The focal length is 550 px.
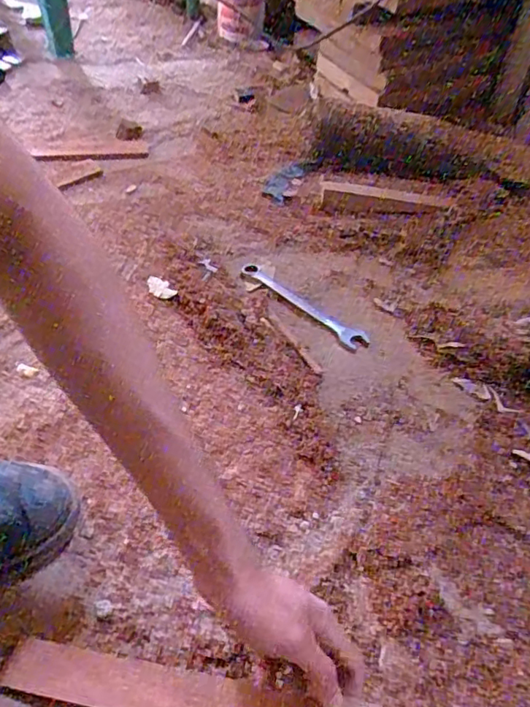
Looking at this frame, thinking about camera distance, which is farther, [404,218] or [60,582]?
[404,218]

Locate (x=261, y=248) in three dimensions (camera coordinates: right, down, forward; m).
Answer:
(-0.005, -0.145, 0.760)

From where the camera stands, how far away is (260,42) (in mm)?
1113

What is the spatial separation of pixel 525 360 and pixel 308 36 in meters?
0.703

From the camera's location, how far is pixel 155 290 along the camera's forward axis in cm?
70.6

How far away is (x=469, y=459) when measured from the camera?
57.4 cm

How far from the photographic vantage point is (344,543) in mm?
502

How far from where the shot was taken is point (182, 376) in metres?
0.630

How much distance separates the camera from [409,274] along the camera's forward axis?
747mm

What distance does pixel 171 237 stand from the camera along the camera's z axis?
0.774m

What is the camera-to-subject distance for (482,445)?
58.3cm

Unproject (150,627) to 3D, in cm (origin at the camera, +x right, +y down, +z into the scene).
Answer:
(-9.4, 22.6, 45.3)

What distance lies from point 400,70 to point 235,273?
43.7cm

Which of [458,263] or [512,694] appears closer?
[512,694]

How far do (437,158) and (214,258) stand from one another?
15.62 inches

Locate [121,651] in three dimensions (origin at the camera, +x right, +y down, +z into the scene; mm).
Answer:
(-115, 239, 438)

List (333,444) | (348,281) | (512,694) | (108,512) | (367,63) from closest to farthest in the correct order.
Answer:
(512,694) < (108,512) < (333,444) < (348,281) < (367,63)

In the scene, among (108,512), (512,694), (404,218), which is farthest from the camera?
(404,218)

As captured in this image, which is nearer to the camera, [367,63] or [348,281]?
[348,281]

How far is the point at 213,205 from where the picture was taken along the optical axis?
0.817m

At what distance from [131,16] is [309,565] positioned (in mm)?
1254

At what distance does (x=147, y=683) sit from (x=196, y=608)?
0.069 metres

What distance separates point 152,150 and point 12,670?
74.1cm
